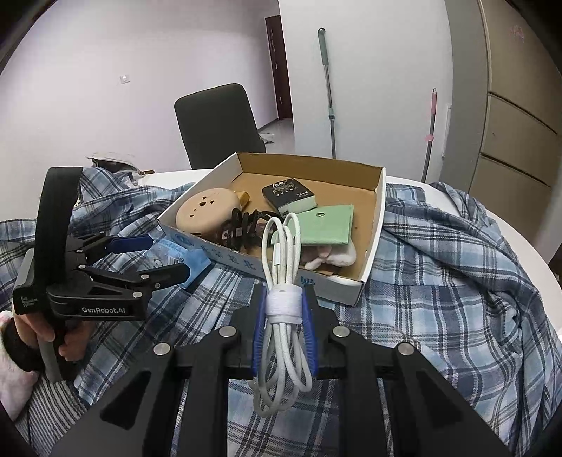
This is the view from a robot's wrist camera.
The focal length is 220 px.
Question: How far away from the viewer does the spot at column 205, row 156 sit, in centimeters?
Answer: ~103.6 cm

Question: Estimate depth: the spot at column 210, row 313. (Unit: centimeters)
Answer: ~18.5 cm

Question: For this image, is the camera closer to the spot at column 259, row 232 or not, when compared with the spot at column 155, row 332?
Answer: No

